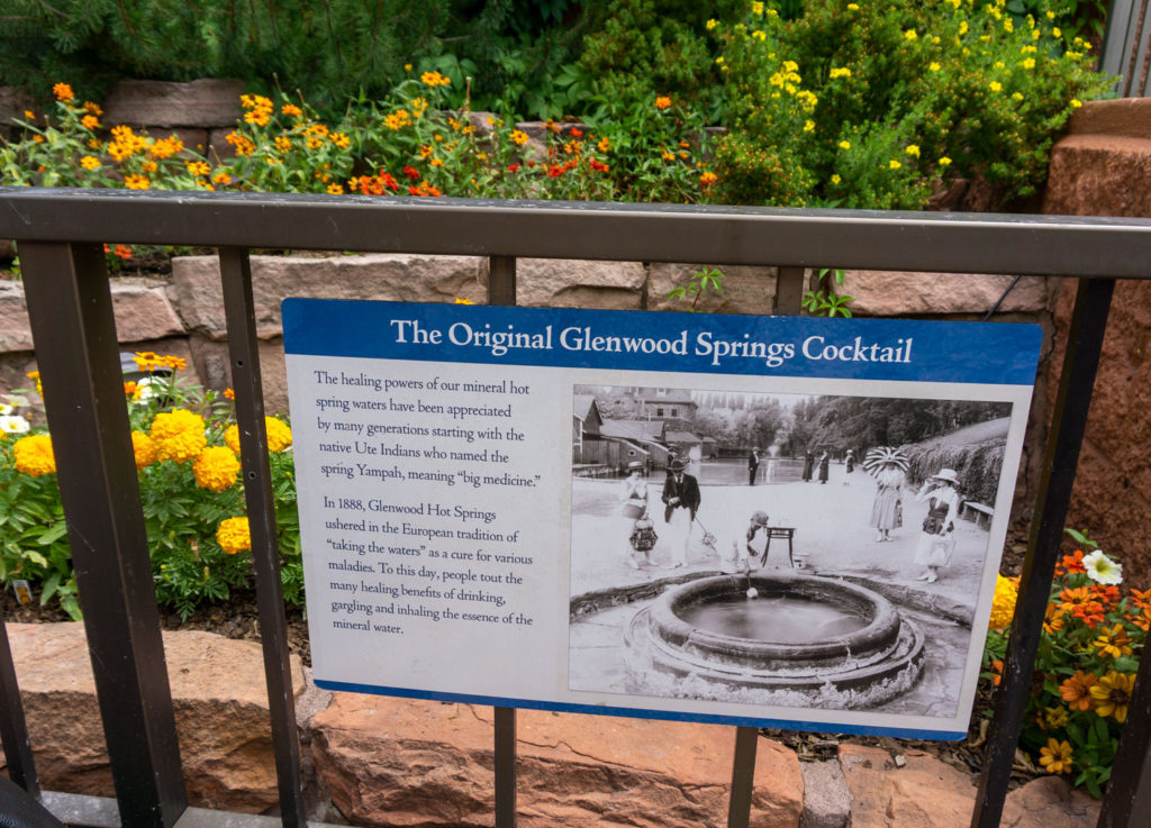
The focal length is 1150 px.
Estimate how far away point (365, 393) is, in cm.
97.2
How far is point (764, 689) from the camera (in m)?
1.011
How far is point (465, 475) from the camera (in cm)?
98.2
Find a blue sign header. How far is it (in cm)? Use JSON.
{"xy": [668, 344], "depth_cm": 91.5}
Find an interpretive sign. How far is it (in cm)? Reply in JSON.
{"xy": [658, 506], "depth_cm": 95.4}
